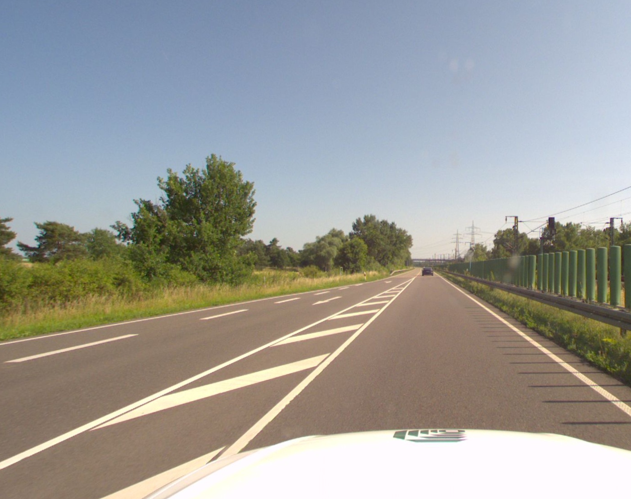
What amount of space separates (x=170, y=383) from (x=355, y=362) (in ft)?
8.35

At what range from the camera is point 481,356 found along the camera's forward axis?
672cm

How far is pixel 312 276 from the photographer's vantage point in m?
40.8

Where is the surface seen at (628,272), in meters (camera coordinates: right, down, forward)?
(5.82, 0.41, 7.08)

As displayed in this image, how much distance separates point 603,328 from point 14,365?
10.7 metres

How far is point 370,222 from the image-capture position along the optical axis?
3101 inches

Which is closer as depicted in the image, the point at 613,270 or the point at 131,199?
the point at 613,270

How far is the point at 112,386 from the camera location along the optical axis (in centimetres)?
655

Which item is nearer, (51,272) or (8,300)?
(8,300)

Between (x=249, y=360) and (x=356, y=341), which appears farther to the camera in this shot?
(x=356, y=341)

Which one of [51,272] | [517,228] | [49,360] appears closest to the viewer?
[49,360]

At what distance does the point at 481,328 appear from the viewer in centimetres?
987

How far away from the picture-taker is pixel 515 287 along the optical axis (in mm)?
15508

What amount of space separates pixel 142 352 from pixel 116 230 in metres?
19.7

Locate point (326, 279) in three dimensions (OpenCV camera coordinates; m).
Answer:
(1.38, 2.77, 41.49)

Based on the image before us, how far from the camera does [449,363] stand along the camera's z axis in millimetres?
6423

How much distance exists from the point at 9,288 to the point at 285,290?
13523 mm

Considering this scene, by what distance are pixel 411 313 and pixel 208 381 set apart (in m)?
8.46

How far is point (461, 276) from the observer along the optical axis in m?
41.7

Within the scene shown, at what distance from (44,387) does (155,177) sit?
21070mm

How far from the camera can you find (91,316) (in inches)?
665

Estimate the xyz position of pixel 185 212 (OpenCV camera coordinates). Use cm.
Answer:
(-661, -195, 2635)

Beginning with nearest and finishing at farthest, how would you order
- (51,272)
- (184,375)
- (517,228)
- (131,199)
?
(184,375) → (51,272) → (131,199) → (517,228)
